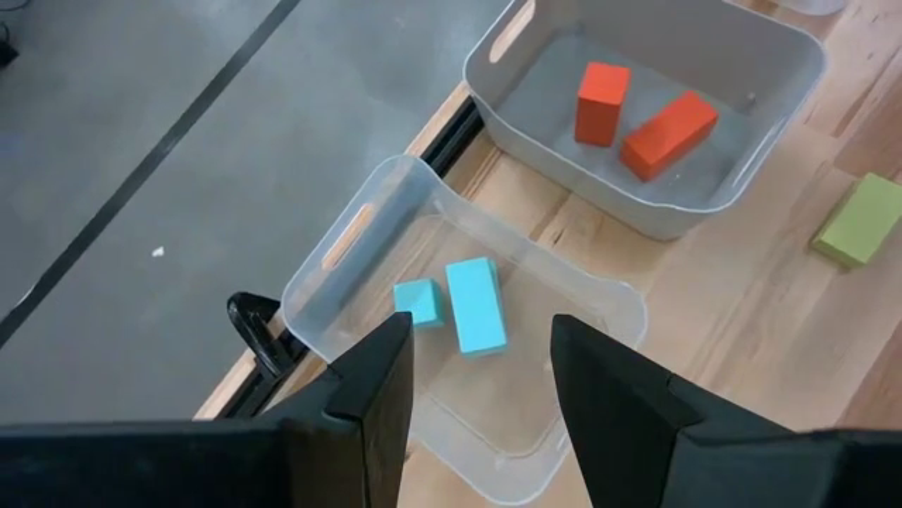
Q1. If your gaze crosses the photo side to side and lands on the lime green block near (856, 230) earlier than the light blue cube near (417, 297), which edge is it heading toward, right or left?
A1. left

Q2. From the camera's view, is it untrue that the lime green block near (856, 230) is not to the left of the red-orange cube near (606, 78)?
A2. no

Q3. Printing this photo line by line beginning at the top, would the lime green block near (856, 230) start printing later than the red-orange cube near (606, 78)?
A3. yes

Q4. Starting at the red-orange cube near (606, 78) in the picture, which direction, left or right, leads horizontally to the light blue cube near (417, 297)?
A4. left

